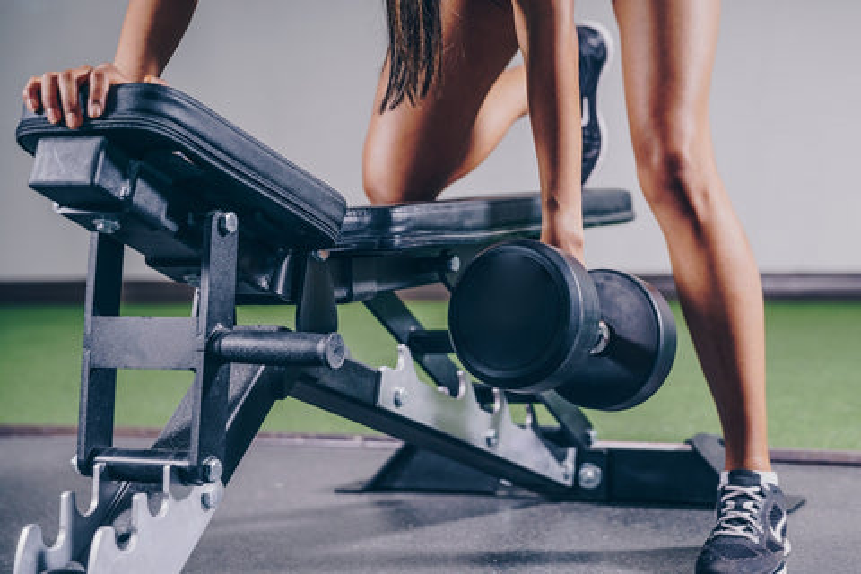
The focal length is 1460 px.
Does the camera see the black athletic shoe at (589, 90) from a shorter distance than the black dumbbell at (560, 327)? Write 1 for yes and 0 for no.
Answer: 0
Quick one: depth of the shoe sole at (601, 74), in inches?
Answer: Close to 78.6 in.
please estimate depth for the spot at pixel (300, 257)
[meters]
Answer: It's roughly 1.350 m from the lens.
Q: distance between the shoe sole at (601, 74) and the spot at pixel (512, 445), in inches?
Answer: 23.0 in
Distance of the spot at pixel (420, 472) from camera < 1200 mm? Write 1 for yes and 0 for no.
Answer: 0
